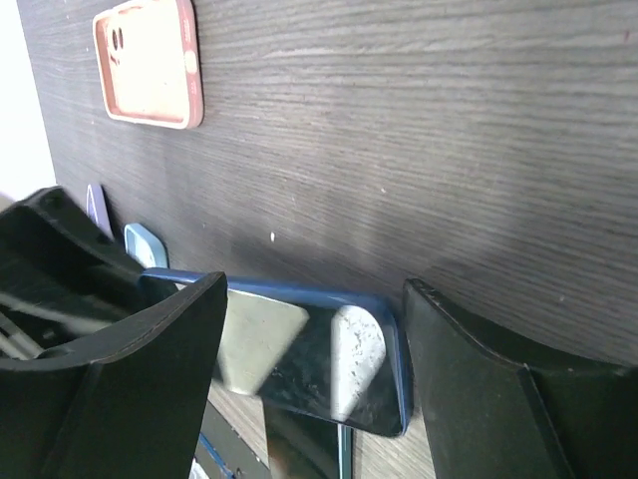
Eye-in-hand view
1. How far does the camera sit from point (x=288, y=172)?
19 cm.
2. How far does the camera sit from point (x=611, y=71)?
9 cm.
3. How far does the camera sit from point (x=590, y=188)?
10 cm.
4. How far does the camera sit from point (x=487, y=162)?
12 cm.
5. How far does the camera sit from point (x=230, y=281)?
17 cm.
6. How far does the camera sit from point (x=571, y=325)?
11 cm.
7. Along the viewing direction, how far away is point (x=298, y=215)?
19 cm.
